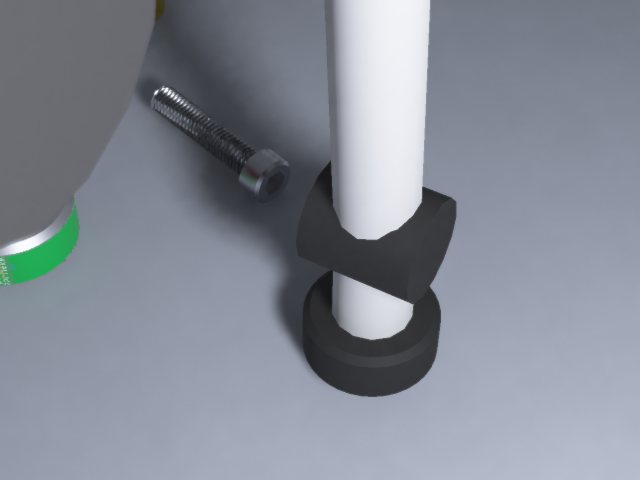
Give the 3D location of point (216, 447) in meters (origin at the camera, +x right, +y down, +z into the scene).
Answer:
(-0.056, 0.113, 0.707)

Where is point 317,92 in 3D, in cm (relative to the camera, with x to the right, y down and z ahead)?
(-0.2, -10.2, 90.5)

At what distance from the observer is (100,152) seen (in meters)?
0.198

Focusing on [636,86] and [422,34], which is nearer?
[422,34]

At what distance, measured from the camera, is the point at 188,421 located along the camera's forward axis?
718 mm

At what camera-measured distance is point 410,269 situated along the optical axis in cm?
64.6

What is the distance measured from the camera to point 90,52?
0.608 ft

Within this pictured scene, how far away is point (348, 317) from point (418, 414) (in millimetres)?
69

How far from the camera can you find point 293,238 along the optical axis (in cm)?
81.2

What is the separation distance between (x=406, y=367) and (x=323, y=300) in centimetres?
6.1

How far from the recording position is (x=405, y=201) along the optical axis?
0.636 metres

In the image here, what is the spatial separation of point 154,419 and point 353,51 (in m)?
0.265

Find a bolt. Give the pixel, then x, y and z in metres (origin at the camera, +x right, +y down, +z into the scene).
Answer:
(225,145), at (-0.061, -0.061, 0.835)

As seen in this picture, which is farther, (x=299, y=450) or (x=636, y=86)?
(x=636, y=86)

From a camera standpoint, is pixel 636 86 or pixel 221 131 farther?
pixel 636 86

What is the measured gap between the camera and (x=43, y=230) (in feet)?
2.513

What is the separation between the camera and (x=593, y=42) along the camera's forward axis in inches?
37.23

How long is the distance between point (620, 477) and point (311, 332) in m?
0.183
